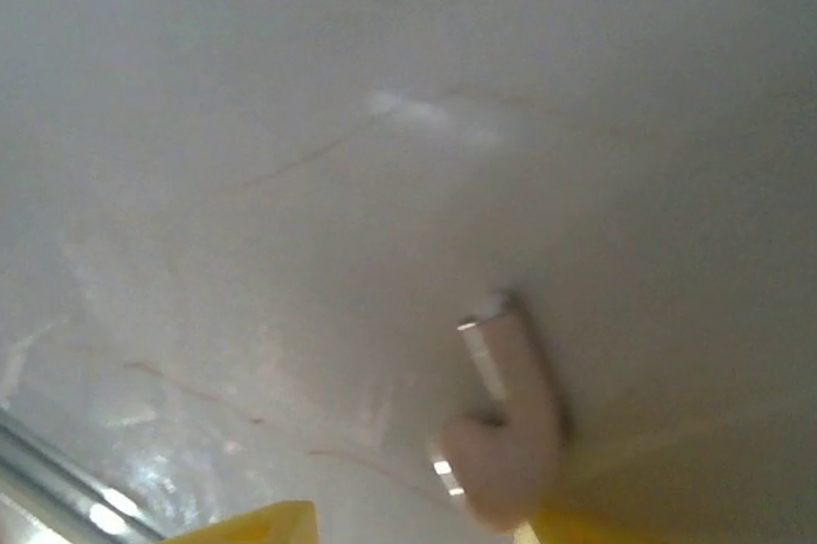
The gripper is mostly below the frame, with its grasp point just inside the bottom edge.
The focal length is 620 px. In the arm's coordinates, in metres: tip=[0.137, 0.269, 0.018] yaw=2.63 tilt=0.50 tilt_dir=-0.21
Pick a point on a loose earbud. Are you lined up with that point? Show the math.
Loose earbud: at (505, 429)
Spot straight below the gripper: (441, 490)
Offset right in the picture ≈ 0.011 m
Offset up in the picture ≈ 0.022 m
Picture right, in the arm's axes = (cos(yaw), sin(yaw)) = (cos(2.63), sin(2.63)) = (-0.872, 0.490)
Picture up, in the arm's axes = (-sin(yaw), cos(yaw)) = (-0.490, -0.872)
Move = offset right * picture right + offset up * picture up = 0.011 * (-0.872, 0.490) + 0.022 * (-0.490, -0.872) = (-0.020, -0.014) m
New position = tip + move = (0.137, 0.269) + (-0.020, -0.014) = (0.117, 0.255) m
Length of the move = sqrt((-0.020)^2 + (-0.014)^2) = 0.024 m
Lined up (within 0.02 m)? 0.024 >= 0.02, so no
